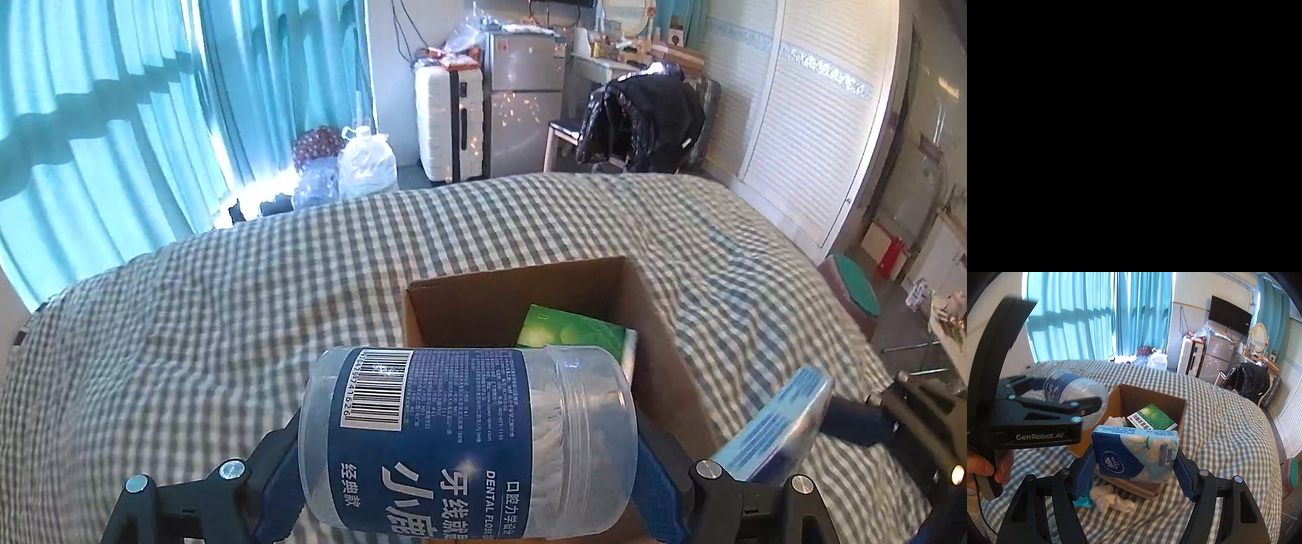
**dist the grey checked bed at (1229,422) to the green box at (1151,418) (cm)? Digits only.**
32.2

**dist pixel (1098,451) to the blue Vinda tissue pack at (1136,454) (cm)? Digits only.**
3.3

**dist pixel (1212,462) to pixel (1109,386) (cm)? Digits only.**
43.6

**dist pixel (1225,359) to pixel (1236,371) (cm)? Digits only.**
68.6

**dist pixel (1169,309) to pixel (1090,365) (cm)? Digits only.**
181.7

